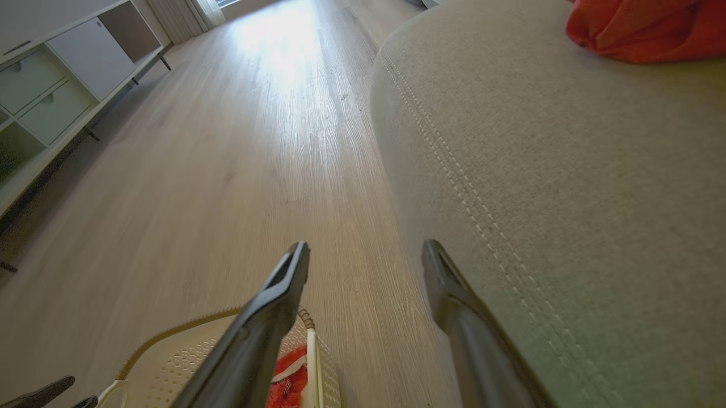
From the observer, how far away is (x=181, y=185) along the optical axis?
3.129 feet

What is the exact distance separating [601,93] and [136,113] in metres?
2.132

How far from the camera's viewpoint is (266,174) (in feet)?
2.775

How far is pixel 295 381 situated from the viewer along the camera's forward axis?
1.385 ft

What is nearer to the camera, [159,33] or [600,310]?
[600,310]

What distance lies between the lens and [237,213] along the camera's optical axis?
762 mm

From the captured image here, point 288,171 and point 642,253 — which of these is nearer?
point 642,253

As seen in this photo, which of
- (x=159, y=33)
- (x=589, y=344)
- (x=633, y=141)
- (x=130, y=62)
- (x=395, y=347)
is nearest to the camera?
(x=589, y=344)

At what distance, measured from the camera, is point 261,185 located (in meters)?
0.817

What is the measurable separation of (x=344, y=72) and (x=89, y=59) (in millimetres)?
1336

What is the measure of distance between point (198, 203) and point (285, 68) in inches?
34.81

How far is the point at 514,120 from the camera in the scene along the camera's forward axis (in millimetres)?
174

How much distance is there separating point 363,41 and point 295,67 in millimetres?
349

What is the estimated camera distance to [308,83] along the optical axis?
1204mm

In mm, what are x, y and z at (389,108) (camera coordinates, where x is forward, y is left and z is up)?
(312, -30, 104)

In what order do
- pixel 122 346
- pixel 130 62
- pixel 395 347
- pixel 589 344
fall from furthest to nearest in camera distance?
pixel 130 62 → pixel 122 346 → pixel 395 347 → pixel 589 344

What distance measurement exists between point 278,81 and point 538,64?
1.317 m

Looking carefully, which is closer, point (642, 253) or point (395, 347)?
point (642, 253)

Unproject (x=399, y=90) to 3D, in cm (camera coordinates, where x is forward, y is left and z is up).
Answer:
(29.3, -3.8, 11.7)

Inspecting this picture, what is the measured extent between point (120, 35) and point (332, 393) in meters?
2.243

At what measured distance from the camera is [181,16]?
2.588 metres

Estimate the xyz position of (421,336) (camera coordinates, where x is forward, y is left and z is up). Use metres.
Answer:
(0.437, -0.092, -0.209)

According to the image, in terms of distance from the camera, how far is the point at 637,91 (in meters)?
0.147
